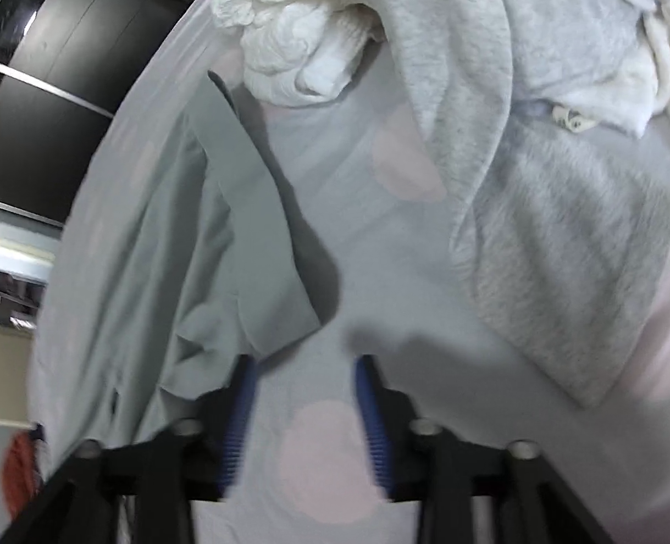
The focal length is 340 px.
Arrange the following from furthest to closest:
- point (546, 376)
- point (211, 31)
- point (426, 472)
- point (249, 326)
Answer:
1. point (211, 31)
2. point (249, 326)
3. point (546, 376)
4. point (426, 472)

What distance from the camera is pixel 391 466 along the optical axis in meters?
0.069

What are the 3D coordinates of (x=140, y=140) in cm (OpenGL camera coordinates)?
(-30.9, 21.6, -45.1)

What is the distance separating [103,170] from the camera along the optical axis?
0.580 metres

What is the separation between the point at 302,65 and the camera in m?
0.198

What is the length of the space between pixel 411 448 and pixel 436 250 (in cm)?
10.4

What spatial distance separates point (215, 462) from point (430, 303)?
0.383 ft

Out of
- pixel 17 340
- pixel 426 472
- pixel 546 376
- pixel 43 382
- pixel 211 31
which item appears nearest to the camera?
pixel 426 472

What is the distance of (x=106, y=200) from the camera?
0.494m

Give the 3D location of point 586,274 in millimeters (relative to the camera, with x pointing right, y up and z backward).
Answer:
(105, -1, -112)

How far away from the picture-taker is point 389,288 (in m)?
0.168

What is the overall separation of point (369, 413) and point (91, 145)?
6.089ft

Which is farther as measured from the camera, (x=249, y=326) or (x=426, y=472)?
(x=249, y=326)

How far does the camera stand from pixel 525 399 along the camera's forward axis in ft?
0.391

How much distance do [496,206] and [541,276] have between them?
0.038m

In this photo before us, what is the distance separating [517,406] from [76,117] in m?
1.867

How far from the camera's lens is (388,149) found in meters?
0.186

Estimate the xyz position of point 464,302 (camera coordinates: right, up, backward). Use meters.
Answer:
(0.059, -0.014, -0.145)

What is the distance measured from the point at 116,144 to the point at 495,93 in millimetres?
712

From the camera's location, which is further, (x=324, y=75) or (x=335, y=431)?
(x=324, y=75)

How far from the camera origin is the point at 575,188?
118mm

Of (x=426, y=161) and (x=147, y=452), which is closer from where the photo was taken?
(x=147, y=452)

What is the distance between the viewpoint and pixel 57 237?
55.44 inches
